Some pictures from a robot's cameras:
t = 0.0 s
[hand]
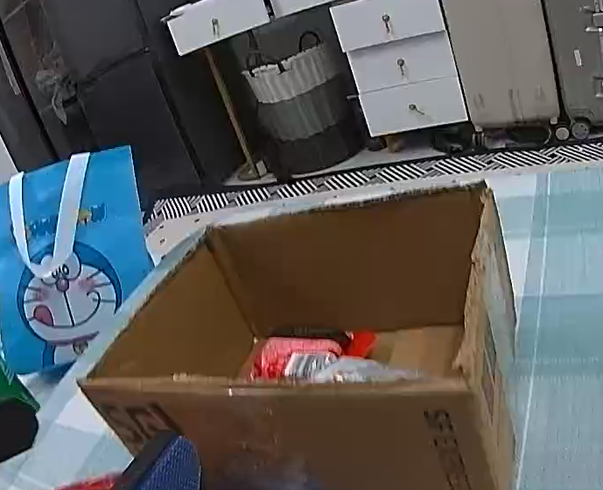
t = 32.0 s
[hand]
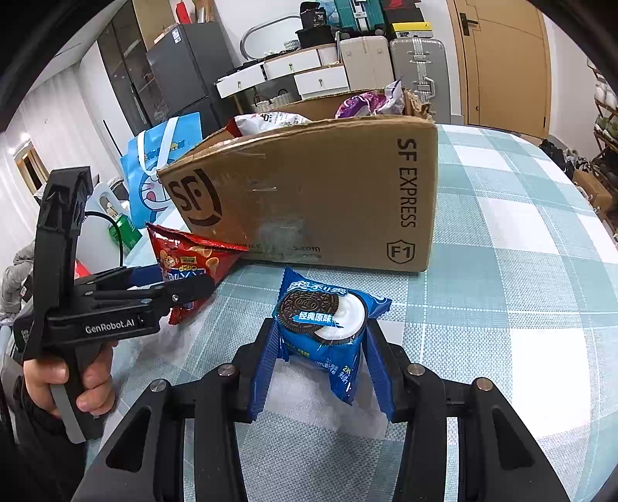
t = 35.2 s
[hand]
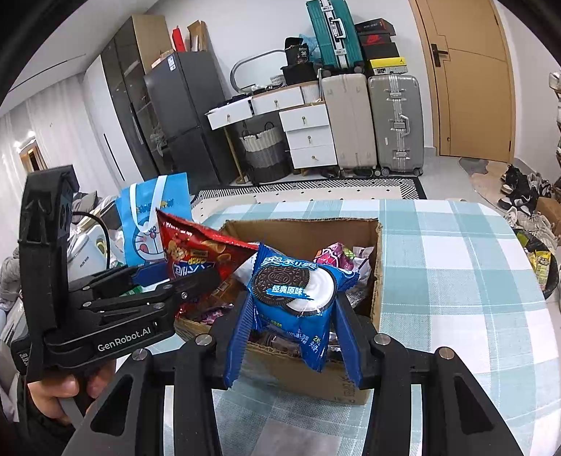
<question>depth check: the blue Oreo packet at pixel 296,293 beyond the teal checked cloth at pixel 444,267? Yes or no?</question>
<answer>no</answer>
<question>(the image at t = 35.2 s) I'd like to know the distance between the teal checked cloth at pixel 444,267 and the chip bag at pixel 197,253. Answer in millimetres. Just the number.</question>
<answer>347</answer>
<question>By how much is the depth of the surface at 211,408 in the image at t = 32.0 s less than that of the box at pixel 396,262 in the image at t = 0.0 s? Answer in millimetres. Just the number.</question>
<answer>305</answer>
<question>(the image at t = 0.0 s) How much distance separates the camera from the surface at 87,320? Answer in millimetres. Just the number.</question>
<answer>714</answer>
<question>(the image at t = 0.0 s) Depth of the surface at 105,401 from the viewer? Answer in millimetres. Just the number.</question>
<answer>279</answer>
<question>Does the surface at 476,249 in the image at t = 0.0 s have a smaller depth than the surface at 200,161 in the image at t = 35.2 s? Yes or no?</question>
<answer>yes</answer>
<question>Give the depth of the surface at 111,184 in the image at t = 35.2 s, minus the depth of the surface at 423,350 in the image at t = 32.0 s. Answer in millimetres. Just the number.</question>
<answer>2836</answer>
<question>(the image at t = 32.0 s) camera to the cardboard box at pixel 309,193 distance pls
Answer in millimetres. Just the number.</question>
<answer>151</answer>
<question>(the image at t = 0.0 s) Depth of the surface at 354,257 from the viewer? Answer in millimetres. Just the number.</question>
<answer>372</answer>
